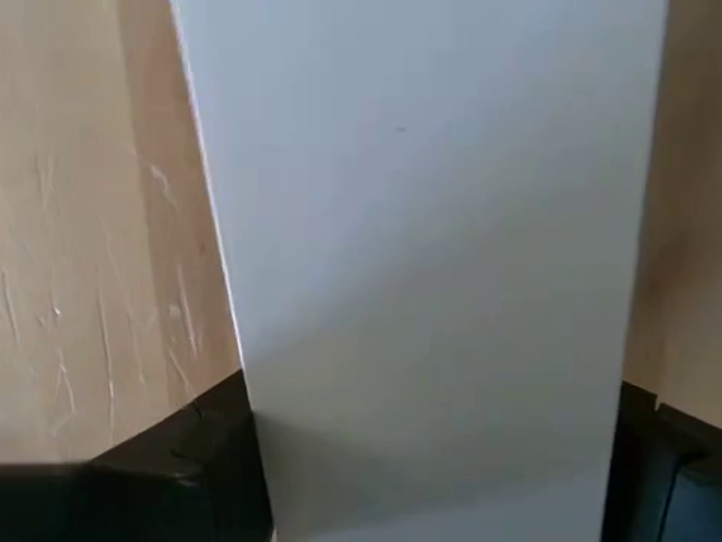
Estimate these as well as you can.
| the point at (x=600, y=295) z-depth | 6cm |
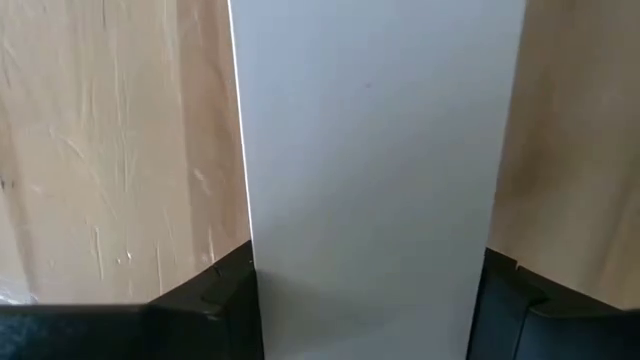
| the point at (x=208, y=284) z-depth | 7cm |
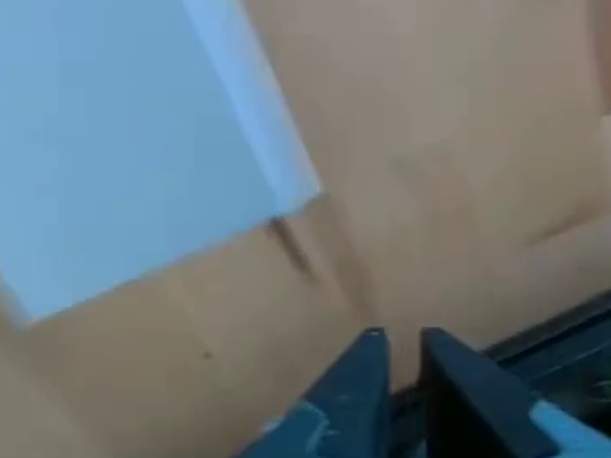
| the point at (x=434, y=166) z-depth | 15cm |
